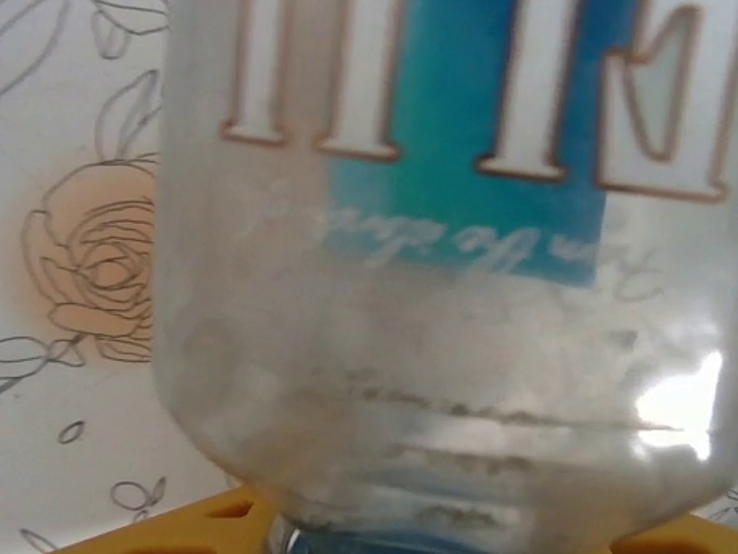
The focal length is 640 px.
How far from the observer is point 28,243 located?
8.9 centimetres

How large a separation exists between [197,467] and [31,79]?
0.061 meters

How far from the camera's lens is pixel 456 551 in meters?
0.060

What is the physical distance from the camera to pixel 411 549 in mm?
61

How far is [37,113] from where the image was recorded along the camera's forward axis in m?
0.085

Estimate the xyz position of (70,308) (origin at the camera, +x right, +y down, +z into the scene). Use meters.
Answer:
(-0.042, 0.004, 0.092)

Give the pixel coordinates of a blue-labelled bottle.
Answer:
(503, 205)

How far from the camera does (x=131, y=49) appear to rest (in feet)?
0.280

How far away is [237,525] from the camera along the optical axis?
0.076m

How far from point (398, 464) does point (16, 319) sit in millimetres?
62

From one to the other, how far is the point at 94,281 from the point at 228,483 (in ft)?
0.124

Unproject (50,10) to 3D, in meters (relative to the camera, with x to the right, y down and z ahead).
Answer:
(-0.041, -0.034, 0.083)

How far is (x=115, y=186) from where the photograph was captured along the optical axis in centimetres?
8.9

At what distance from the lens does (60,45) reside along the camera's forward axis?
84mm

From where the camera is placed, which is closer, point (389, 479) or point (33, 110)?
point (389, 479)

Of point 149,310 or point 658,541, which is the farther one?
point 149,310

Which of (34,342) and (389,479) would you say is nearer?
(389,479)
